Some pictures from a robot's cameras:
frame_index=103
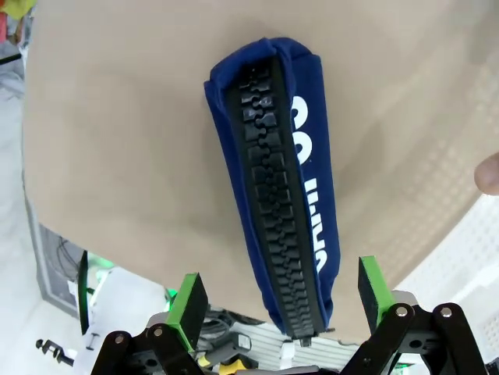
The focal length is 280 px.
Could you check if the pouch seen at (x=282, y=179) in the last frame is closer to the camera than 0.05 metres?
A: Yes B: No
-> B: No
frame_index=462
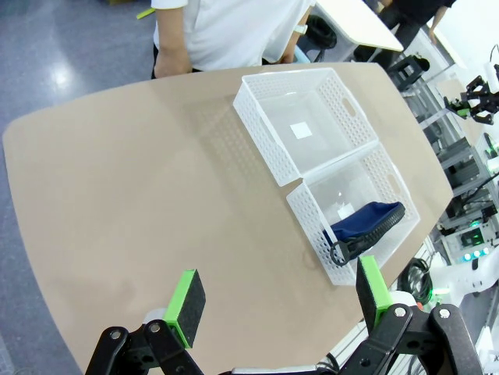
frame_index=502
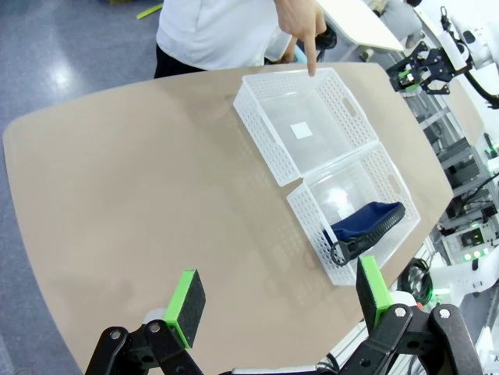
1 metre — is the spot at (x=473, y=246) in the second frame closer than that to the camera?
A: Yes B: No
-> B: No
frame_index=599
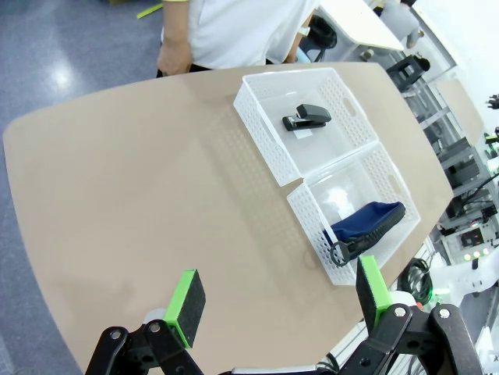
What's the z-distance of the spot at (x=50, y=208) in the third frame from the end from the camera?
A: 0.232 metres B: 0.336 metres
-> B: 0.336 metres
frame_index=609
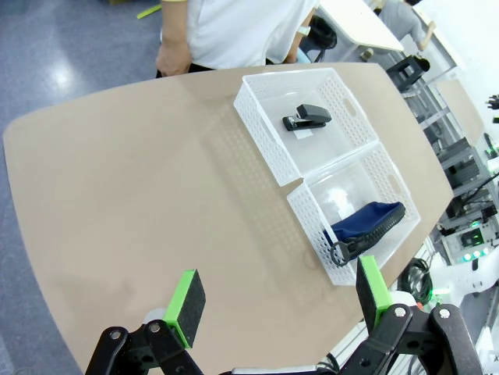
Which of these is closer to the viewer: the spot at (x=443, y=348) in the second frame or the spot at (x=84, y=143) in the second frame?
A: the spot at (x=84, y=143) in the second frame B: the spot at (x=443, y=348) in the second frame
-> B: the spot at (x=443, y=348) in the second frame
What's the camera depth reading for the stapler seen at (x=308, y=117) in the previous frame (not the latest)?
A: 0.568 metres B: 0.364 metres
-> A: 0.568 metres
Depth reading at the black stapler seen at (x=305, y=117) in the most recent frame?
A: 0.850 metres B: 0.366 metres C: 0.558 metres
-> C: 0.558 metres
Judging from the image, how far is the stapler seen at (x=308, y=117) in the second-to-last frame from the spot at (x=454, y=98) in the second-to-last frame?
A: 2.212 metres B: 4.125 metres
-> A: 2.212 metres
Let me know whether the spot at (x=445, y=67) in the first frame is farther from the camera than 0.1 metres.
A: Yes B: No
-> A: Yes
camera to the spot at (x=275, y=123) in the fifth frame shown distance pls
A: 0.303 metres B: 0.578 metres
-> B: 0.578 metres
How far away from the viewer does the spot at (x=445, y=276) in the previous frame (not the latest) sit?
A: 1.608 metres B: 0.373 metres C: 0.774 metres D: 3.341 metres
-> C: 0.774 metres
